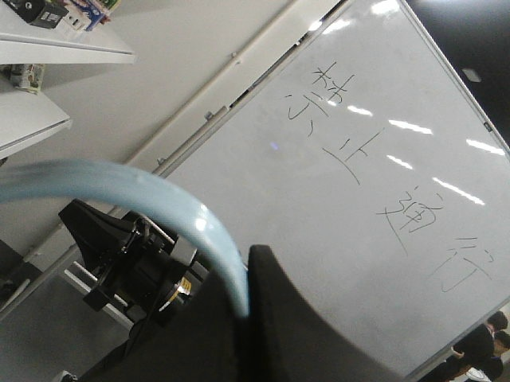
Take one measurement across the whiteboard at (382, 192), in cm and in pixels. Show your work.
Real size ≈ 101.5 cm
Edge pixels: (273, 79), (495, 309)
Size in the image = √((495 - 273)² + (309 - 79)²) = 320 px
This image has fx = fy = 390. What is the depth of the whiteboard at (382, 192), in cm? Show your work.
Distance from the camera = focal length · real size / size in the image = 390 · 101.5 / 320 = 123.7 cm
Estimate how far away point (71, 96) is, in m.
1.39
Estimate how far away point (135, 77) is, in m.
1.39
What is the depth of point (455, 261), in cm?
123.8
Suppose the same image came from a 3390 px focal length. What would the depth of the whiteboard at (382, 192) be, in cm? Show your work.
Distance from the camera = focal length · real size / size in the image = 3390 · 101.5 / 320 = 1075.3 cm
